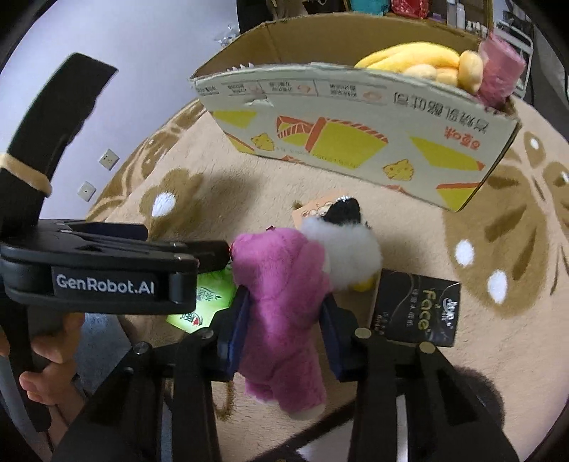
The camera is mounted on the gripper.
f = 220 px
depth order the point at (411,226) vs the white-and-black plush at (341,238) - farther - The point at (411,226).
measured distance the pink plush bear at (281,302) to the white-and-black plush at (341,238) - 4.7 cm.
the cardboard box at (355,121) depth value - 12.1 cm.
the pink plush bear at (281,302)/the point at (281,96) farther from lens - The point at (281,96).
